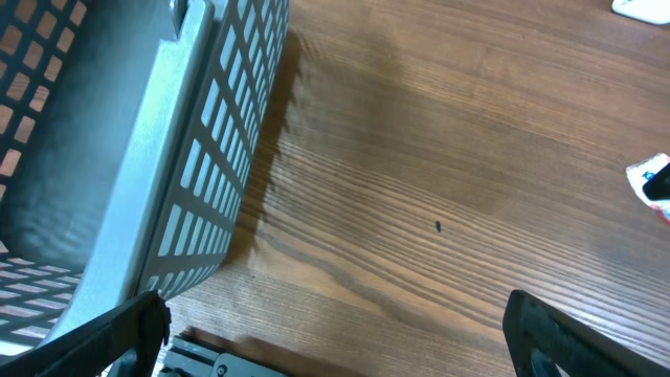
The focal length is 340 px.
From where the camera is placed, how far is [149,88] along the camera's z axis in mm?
112

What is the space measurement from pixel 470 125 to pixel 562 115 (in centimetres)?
12.4

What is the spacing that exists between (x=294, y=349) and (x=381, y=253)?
13.8cm

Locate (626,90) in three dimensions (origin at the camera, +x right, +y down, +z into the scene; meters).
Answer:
(0.387, -0.131, 0.446)

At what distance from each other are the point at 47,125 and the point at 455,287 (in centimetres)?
48.3

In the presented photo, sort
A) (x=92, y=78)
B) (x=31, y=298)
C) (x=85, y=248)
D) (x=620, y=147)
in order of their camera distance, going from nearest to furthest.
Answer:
(x=31, y=298) < (x=85, y=248) < (x=92, y=78) < (x=620, y=147)

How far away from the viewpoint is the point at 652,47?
0.463m

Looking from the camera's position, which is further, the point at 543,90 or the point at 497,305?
the point at 543,90

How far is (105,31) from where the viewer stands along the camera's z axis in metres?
0.399

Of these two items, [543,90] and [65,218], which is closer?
[65,218]

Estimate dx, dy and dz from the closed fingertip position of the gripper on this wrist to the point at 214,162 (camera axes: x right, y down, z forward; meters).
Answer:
(-0.076, -0.050, 0.121)

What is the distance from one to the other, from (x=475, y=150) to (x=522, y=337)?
366 millimetres

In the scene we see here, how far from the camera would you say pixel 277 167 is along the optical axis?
404 mm

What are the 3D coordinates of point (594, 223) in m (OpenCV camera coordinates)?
(0.309, 0.041, 0.400)

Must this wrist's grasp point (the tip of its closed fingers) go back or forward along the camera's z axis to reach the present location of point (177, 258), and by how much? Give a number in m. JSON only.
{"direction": "forward", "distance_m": 0.093}

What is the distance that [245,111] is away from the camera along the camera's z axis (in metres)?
0.271

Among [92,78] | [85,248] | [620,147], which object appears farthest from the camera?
[620,147]

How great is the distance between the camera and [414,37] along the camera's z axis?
1.491 feet

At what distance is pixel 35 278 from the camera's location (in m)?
0.284

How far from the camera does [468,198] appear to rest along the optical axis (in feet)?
1.322

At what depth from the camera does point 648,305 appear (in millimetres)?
380

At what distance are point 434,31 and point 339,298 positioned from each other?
1.207ft

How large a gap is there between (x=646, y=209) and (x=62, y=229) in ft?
2.191

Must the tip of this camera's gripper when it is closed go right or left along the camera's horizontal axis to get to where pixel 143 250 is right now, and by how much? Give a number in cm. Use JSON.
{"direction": "left", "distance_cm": 5.8}

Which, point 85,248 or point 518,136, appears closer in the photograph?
point 85,248

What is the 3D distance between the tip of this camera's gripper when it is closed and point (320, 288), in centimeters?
28.9

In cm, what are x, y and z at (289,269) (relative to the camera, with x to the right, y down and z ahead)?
(-5.1, 8.9, 37.7)
